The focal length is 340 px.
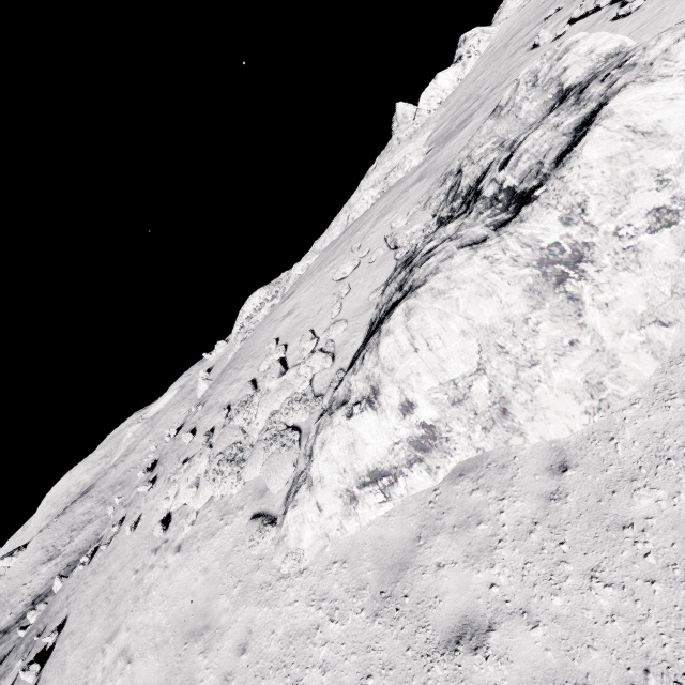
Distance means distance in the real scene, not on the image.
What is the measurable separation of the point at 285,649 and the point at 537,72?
15.2 m

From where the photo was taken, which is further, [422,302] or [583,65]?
[583,65]

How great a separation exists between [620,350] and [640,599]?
2.83 m

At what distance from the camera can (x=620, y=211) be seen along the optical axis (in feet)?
15.3

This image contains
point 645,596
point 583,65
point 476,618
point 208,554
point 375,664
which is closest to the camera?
point 645,596

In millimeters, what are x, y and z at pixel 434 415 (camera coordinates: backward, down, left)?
(-5477, 1172, -1463)

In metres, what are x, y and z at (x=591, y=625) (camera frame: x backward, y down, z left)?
(-3.34, 2.76, -2.43)

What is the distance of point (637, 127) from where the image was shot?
454 cm

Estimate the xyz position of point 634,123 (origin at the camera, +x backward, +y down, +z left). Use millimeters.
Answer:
(-4570, -2921, -3892)

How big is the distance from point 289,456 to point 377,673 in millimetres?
4412

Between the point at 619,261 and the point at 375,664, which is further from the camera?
the point at 619,261

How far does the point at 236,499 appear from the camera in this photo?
873 centimetres

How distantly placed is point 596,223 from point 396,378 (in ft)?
11.9

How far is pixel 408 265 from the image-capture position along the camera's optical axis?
7848 millimetres

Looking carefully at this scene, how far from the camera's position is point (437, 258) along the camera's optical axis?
640 centimetres

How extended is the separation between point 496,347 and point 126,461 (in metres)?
88.1

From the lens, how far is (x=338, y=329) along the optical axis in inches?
421

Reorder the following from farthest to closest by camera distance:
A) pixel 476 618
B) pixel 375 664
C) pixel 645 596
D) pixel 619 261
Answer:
pixel 619 261 > pixel 375 664 > pixel 476 618 > pixel 645 596

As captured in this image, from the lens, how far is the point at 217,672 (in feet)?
18.8

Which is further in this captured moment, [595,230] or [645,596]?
[595,230]

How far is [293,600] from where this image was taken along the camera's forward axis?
18.6 feet

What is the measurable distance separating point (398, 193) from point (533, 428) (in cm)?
1337

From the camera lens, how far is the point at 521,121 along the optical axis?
384 inches
